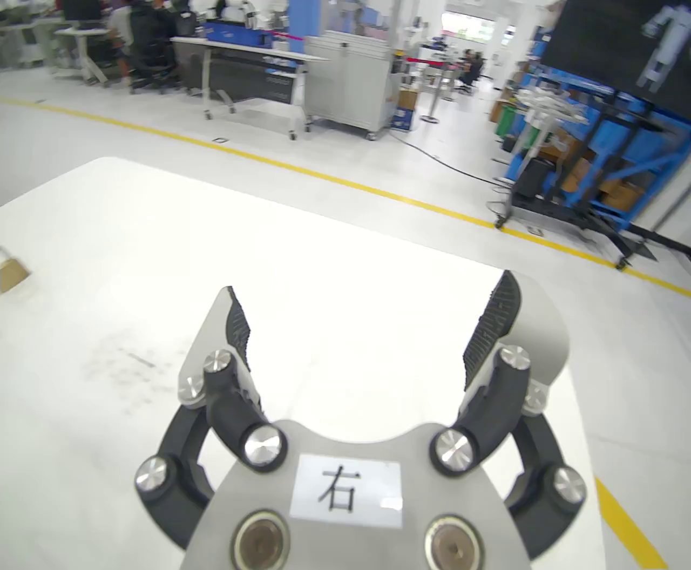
| nearer to lens (the spot at x=581, y=280 / the spot at x=453, y=212) | spot at x=581, y=280 |
| depth of the spot at x=610, y=397 (cm) | 116 |
| depth reading for the spot at x=293, y=360 (cm) | 30 |
